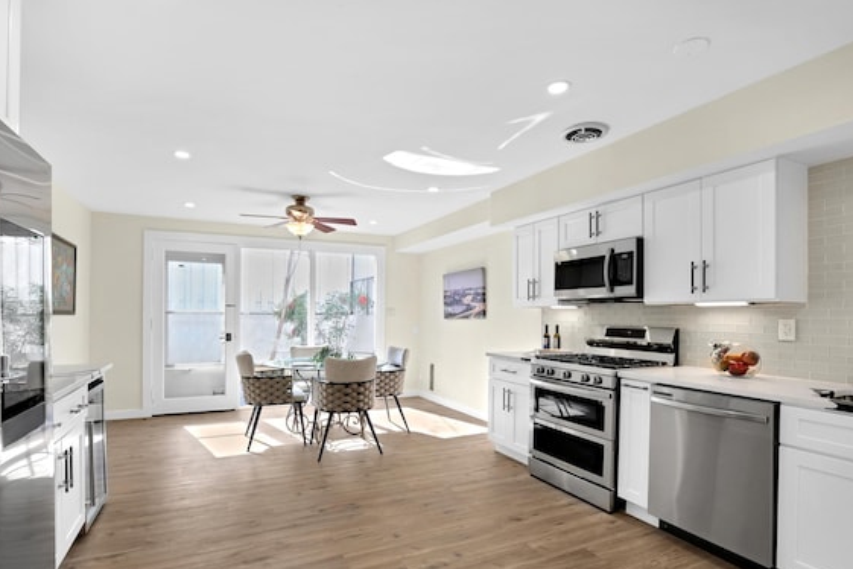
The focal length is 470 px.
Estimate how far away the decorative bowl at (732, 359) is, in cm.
291.3
